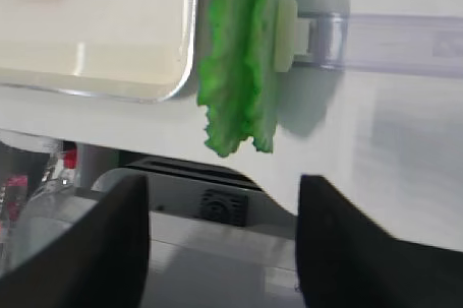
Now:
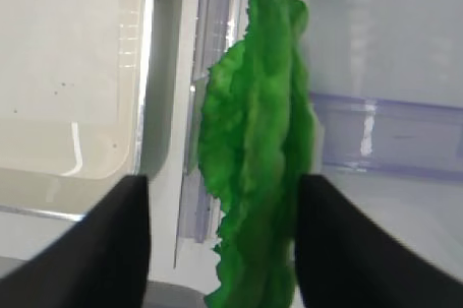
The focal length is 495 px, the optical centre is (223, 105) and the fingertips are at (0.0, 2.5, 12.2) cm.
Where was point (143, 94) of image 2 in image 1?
[194, 21]
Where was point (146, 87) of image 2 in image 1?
[195, 16]
